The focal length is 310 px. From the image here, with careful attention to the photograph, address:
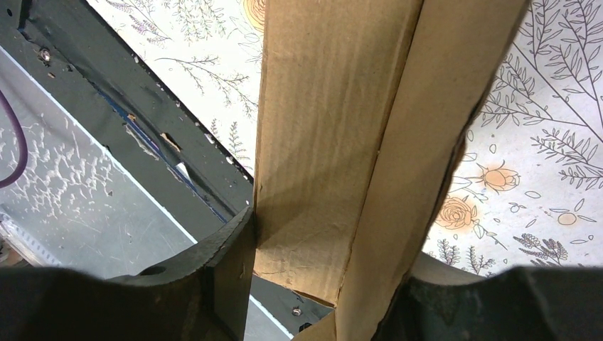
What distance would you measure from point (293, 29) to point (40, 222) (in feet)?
1.871

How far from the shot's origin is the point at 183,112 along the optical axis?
264mm

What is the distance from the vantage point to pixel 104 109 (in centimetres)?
29.6

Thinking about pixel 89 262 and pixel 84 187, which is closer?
pixel 84 187

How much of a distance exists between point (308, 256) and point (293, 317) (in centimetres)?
24.3

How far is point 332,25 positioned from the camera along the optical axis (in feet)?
0.291

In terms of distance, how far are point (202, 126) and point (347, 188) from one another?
0.190 meters

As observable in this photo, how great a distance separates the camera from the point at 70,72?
289 mm

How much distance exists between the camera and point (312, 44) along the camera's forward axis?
0.093 meters

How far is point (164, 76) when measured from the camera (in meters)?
0.253

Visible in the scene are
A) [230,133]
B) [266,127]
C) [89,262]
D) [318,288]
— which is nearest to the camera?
[266,127]

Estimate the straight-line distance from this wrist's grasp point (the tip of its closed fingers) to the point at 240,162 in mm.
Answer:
132

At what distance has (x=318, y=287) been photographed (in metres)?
0.138

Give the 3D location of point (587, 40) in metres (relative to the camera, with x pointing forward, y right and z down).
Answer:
(0.147, 0.137, -0.065)

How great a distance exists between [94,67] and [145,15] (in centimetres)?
8.7

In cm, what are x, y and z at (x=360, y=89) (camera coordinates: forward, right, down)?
(9.4, 1.7, -2.6)

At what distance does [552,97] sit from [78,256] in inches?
23.93

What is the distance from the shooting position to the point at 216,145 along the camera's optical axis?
10.52 inches

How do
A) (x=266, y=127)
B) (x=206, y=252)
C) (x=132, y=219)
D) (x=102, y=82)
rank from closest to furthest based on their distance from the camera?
(x=206, y=252) → (x=266, y=127) → (x=102, y=82) → (x=132, y=219)

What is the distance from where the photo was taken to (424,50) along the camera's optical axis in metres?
0.073

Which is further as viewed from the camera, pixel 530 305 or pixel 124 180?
pixel 124 180

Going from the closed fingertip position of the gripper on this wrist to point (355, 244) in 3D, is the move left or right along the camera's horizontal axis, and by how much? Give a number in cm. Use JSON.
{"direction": "right", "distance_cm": 2.1}

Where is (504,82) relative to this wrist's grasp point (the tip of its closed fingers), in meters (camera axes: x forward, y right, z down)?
(0.018, 0.111, -0.069)

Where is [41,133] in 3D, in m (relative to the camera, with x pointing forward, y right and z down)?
(0.357, -0.309, -0.048)

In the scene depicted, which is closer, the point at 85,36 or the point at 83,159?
the point at 85,36

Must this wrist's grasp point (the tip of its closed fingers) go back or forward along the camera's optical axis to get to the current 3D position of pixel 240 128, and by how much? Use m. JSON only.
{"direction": "forward", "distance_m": 0.100}

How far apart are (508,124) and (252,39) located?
6.70 inches
